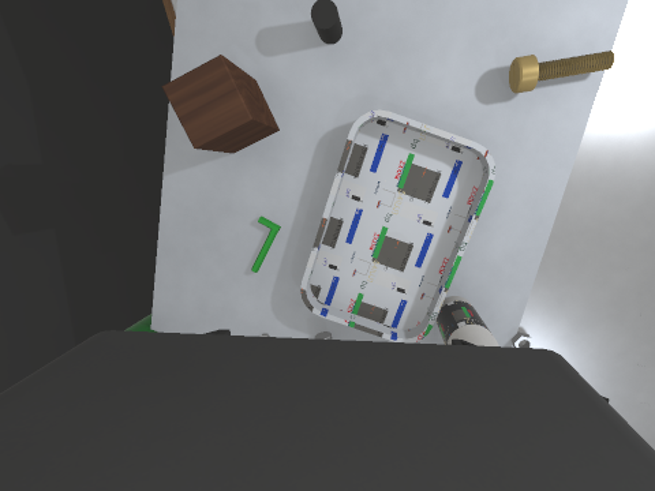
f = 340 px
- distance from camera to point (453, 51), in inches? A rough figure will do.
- 12 inches
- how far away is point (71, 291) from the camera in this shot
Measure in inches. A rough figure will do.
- 23 inches
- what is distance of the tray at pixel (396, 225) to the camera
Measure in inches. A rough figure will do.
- 14 inches
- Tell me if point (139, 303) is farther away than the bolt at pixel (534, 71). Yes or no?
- yes
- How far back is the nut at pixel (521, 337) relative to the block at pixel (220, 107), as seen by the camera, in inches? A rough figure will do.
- 3 inches
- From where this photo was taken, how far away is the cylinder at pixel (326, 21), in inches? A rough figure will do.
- 12 inches
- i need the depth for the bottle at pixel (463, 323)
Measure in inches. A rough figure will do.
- 12 inches
